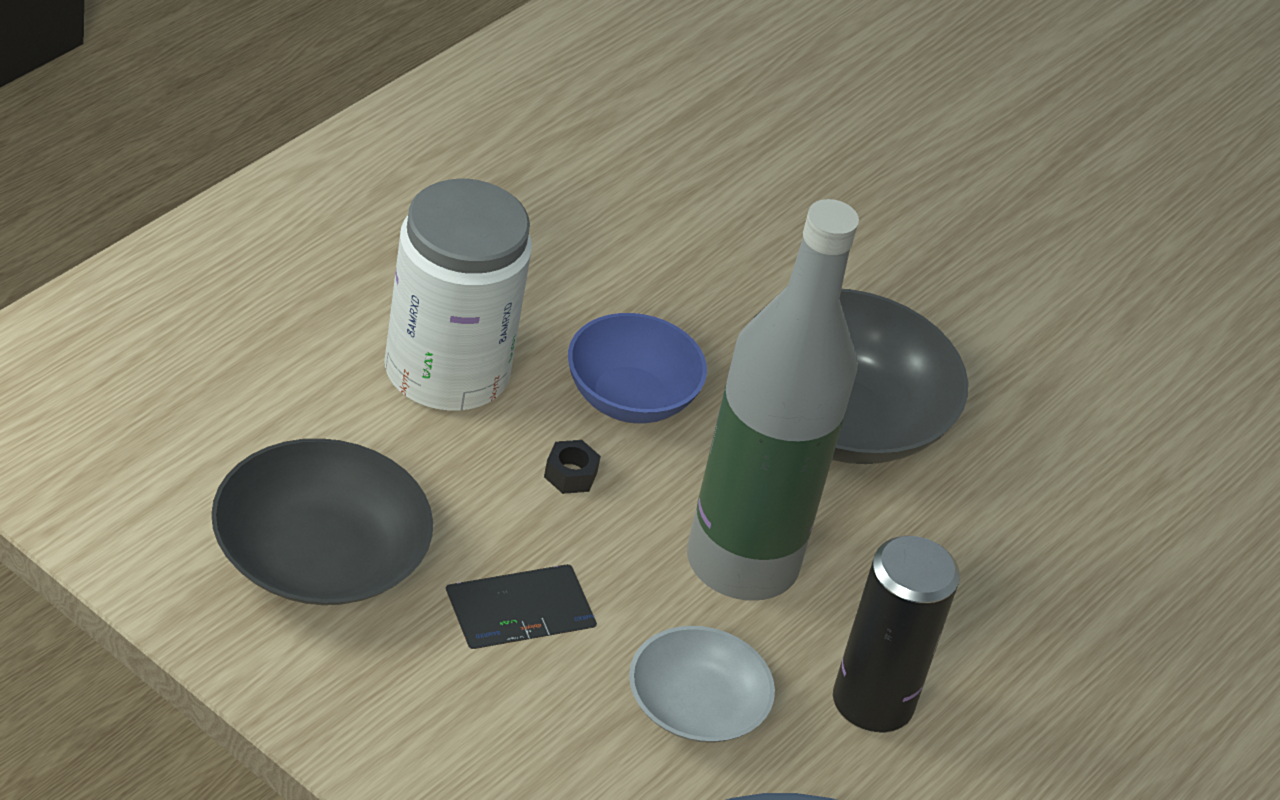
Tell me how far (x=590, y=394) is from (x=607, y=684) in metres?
0.224

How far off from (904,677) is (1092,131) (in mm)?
660

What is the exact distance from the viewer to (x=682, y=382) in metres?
2.020

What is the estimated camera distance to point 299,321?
2.024 metres

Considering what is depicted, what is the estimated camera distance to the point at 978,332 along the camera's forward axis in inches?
83.48

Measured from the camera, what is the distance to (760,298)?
211.1 cm

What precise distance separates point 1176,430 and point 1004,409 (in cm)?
12.4

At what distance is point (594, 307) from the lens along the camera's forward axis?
2.078 metres

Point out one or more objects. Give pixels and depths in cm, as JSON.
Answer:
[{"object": "card", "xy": [520, 606], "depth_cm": 187.2}, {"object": "bottle", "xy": [779, 422], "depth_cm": 179.0}]

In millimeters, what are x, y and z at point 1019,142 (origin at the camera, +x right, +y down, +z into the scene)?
(294, -200, 2282)

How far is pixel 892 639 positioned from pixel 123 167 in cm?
184.7

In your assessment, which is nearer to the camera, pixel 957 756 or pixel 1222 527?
pixel 957 756

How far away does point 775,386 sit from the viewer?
1774mm

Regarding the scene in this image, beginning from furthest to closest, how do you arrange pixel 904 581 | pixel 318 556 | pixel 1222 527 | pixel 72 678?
pixel 72 678 → pixel 1222 527 → pixel 318 556 → pixel 904 581

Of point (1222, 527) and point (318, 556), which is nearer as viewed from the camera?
point (318, 556)

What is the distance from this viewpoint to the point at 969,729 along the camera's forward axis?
1.857 metres

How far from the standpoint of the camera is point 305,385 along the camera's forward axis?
1981 millimetres

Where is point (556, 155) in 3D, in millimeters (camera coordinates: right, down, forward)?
(-62, -182, 2188)
